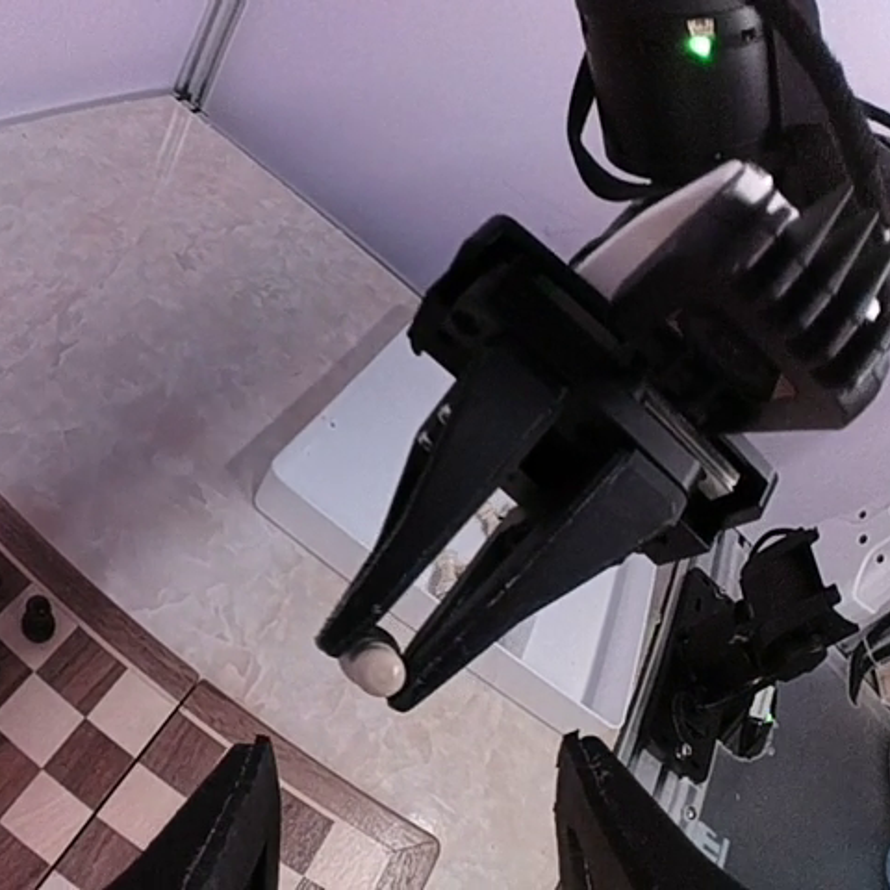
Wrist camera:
Tool tip moves 30 centimetres along its heading. Still short of the small pawn near x=38, y=622 afterwards?
=> no
Tool tip moves 7 centimetres along its heading. Still short of the chessboard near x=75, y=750 afterwards?
=> yes
Tell me how to nudge the arm so it's aiming right at the chessboard.
=> left: 13.9 centimetres, then down: 12.7 centimetres
State whether the small pawn near x=38, y=622 appears left or right of the gripper.
=> left
